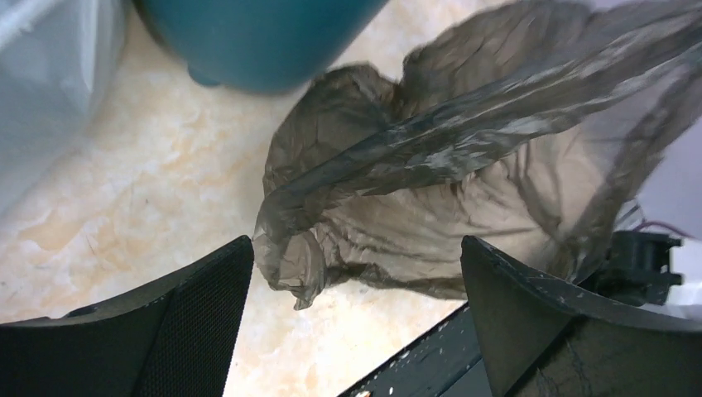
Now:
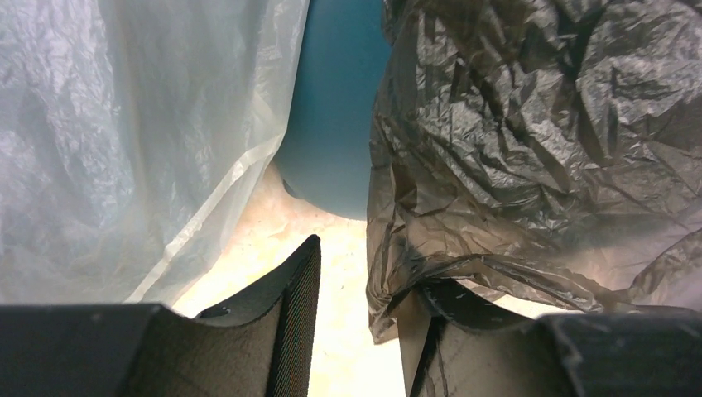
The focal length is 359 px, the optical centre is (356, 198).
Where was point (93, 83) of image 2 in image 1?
out of view
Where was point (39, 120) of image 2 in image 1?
out of view
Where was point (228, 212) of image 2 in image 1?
[77, 33]
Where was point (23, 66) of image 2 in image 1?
out of view
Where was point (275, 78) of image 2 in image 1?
out of view
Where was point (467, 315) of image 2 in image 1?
on the gripper
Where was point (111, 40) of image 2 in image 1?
out of view
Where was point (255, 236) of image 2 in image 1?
[165, 126]
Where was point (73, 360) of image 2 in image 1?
on the gripper
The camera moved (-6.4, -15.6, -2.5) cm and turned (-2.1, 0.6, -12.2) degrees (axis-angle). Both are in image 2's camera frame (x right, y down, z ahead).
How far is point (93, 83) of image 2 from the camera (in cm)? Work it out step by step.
Same point in image 1: out of view, so can't triangulate
Estimated depth: about 14.0 cm
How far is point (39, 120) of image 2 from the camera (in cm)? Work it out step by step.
Same point in image 1: out of view, so can't triangulate
Estimated depth: about 13.1 cm
